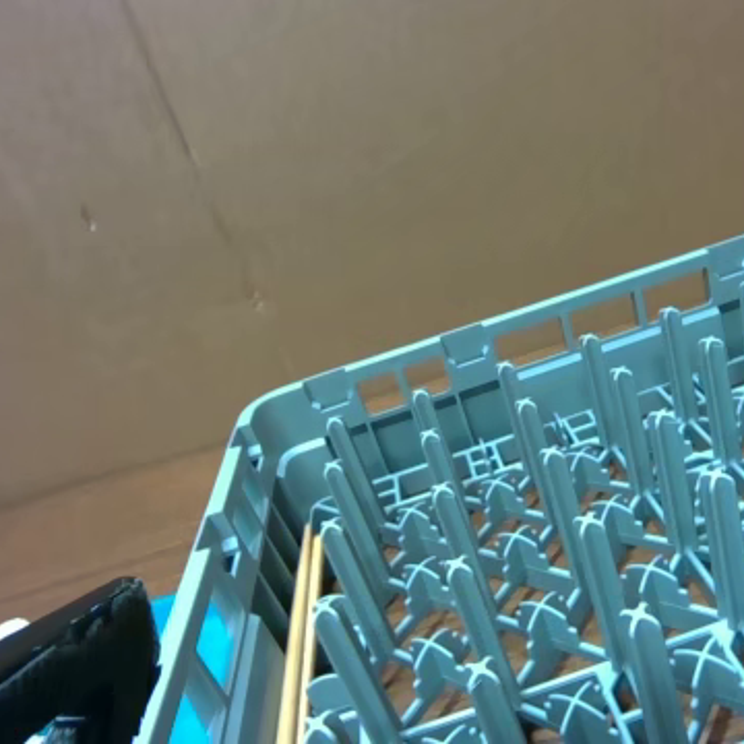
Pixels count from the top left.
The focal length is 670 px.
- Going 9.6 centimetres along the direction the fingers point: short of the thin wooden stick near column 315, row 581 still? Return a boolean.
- True
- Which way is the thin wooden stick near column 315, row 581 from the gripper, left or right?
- Left.
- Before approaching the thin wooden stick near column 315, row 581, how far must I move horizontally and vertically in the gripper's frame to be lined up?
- 8.4 centimetres to the left, 17.7 centimetres down.
